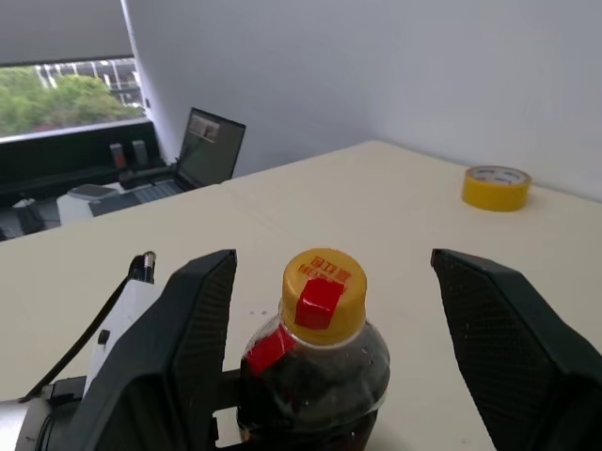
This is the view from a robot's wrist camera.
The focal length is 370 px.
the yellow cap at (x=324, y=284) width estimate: 1.0 inches
